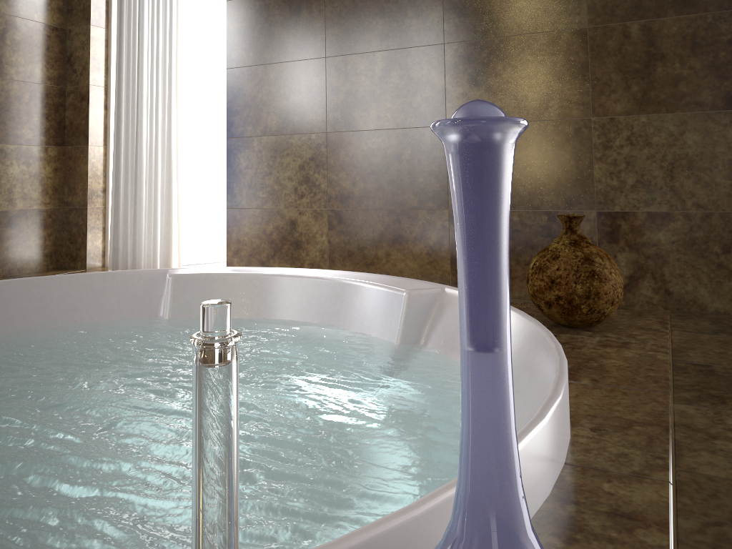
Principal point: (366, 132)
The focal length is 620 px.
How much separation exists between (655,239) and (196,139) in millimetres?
2775

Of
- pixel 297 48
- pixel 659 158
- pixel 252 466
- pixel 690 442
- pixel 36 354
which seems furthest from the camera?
pixel 297 48

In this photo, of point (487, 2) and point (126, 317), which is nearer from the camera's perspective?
point (126, 317)

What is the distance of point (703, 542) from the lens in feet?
2.71

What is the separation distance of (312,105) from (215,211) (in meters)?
1.44

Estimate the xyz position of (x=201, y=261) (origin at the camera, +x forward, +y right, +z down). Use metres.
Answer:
(4.05, -1.08, 0.84)

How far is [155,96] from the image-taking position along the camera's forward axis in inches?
131

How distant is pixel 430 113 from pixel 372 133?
0.29 meters

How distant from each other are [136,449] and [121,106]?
2.75 metres

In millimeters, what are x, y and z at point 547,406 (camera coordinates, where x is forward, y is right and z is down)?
(761, 223, 338)

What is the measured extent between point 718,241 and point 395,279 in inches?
48.5

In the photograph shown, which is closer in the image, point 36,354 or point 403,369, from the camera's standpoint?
point 403,369

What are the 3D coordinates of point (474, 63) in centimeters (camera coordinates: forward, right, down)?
(261, 46, -29)

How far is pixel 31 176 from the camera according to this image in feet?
11.4

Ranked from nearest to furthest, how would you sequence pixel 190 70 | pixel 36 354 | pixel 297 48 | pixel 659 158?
pixel 36 354
pixel 659 158
pixel 297 48
pixel 190 70

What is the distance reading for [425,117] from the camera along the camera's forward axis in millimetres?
2688

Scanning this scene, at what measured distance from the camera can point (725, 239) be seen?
2.17 m

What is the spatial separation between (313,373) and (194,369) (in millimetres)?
1084

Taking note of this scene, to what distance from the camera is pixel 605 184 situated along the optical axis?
235 cm

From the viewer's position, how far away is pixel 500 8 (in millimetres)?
2572

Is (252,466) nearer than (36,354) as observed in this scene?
Yes

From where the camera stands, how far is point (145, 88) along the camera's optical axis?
3.38m

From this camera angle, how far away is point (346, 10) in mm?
2892
